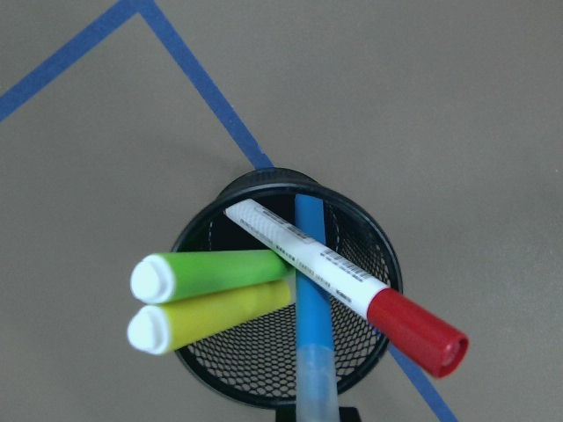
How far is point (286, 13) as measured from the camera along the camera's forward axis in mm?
219

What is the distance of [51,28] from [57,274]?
0.448ft

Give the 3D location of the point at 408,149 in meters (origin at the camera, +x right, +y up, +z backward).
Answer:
(0.074, 0.035, -0.236)

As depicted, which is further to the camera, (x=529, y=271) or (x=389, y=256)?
(x=529, y=271)

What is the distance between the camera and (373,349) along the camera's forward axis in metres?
0.153

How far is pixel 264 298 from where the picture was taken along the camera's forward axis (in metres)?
0.166

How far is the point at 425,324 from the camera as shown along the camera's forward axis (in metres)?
0.126

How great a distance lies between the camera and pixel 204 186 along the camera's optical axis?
0.234 metres

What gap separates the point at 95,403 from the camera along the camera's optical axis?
0.254 m

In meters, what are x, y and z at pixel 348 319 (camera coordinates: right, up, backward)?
(0.030, -0.050, -0.182)

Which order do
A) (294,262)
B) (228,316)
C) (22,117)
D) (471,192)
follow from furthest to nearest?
(471,192) > (22,117) > (294,262) > (228,316)

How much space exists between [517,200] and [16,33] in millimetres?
298

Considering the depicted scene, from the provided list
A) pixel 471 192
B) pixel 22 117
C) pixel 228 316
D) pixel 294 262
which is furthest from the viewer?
pixel 471 192

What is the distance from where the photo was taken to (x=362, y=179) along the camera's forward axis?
0.238 meters

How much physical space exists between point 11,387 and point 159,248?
12.9 centimetres

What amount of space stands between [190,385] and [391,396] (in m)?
0.130

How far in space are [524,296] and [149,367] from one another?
0.241m

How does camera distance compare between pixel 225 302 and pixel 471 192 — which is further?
pixel 471 192

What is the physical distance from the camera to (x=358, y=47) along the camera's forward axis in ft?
0.735

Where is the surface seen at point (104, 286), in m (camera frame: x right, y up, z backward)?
(-0.105, -0.046, -0.241)

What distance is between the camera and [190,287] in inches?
5.05

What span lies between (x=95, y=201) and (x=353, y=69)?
0.536 ft

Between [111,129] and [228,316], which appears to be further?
[111,129]
